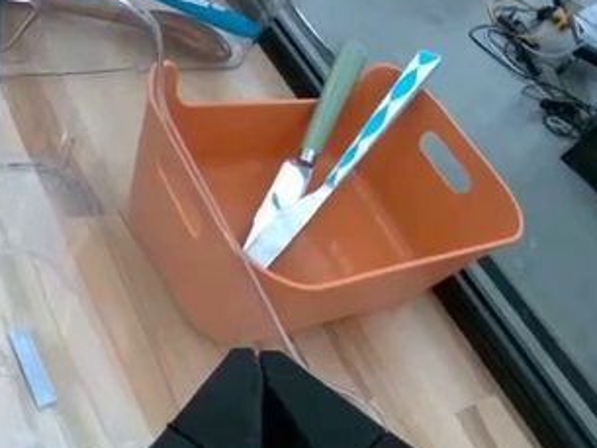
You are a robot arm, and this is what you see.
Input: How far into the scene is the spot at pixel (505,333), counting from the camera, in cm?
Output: 41.7 cm
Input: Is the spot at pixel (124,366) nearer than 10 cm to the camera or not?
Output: no
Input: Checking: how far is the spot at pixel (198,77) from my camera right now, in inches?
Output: 18.4 in
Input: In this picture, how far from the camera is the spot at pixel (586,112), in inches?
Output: 122.3 in
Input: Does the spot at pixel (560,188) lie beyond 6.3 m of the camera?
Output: no
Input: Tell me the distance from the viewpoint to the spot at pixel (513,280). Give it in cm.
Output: 208.7 cm
